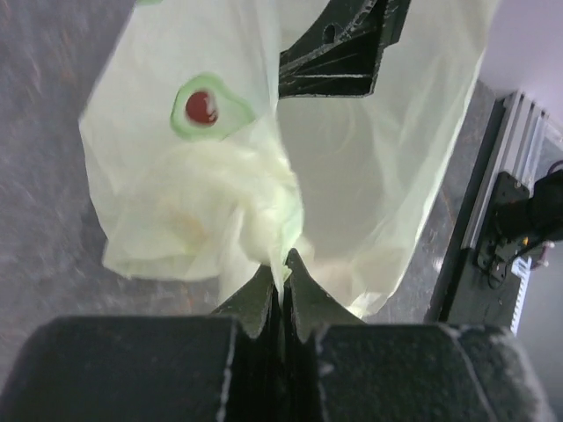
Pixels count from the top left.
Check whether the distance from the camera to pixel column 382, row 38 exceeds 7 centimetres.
Yes.
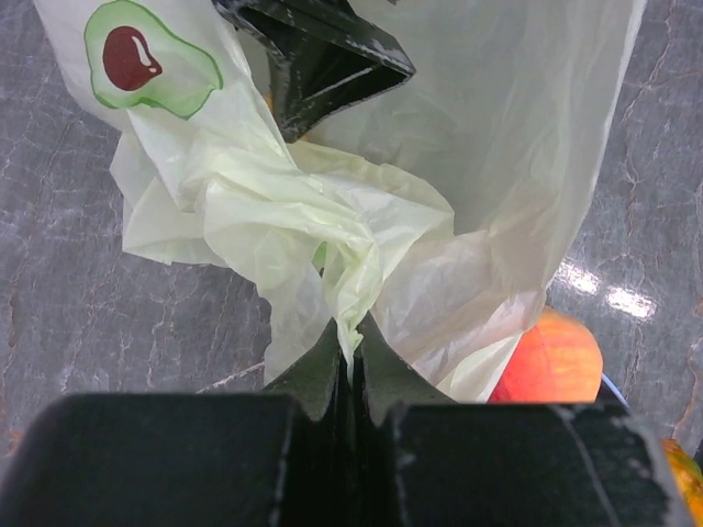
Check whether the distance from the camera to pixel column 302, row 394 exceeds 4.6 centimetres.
Yes.
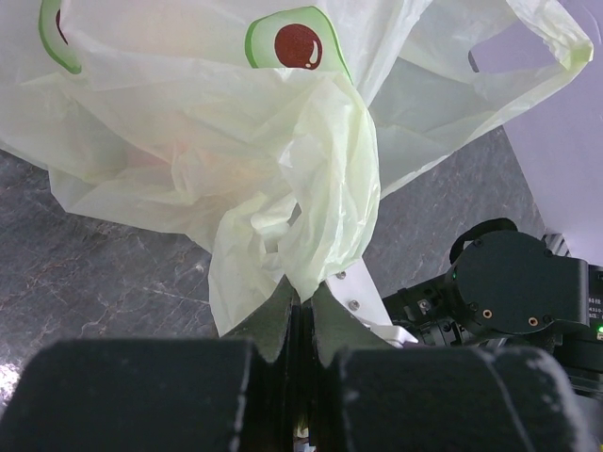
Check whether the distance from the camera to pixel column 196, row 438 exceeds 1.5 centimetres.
Yes.
